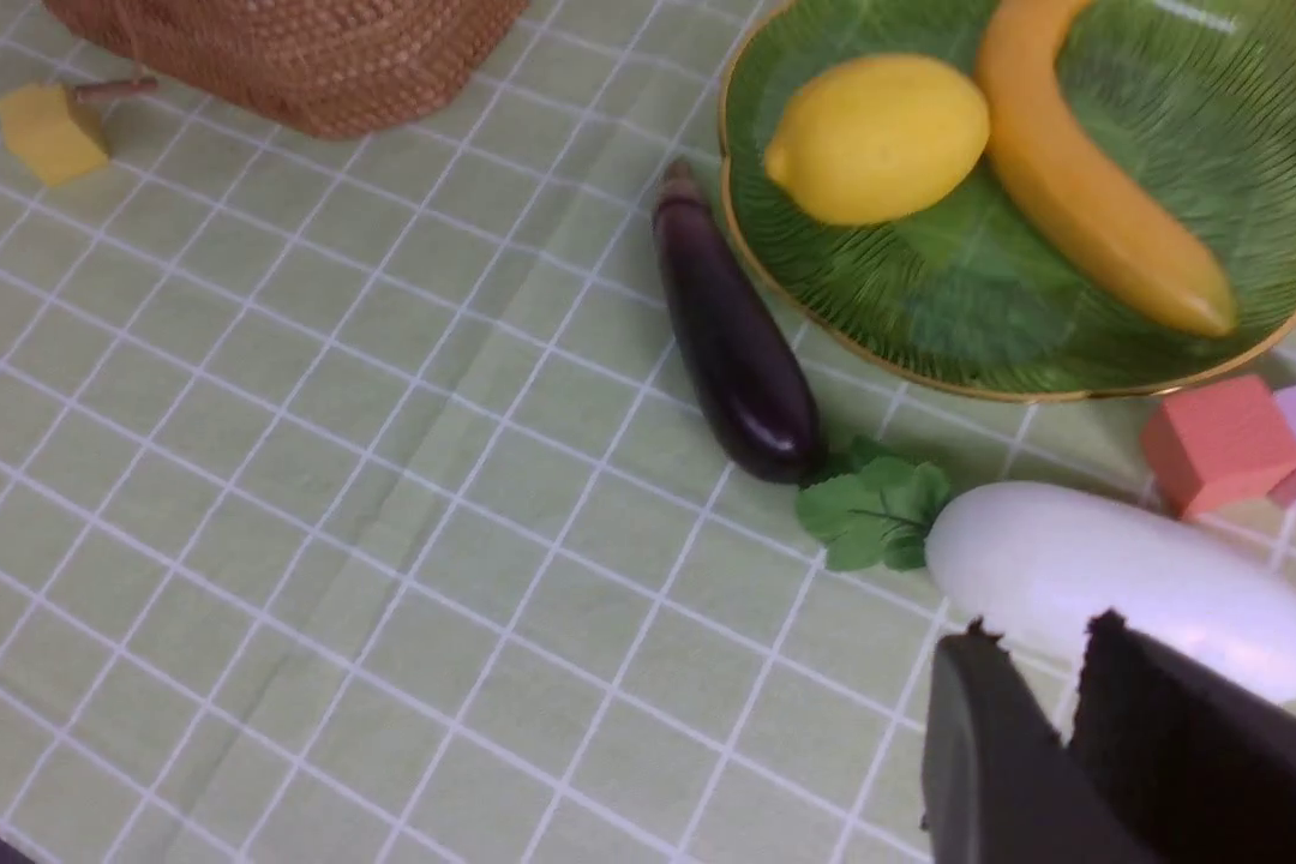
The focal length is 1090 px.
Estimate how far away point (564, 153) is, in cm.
51.7
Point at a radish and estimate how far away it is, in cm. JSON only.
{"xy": [1120, 589], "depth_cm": 35.2}
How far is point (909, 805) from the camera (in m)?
0.38
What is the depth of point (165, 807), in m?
0.42
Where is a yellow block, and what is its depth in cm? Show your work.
Pixel: (52, 132)
Endpoints: (9, 149), (97, 112)
Size in pixels = √((97 − 9)² + (149 − 112)²) = 95 px
True size ≈ 4.6 cm
Distance = focal length × true size / size in pixels = 1090 × 4.6 / 95 = 52.8 cm
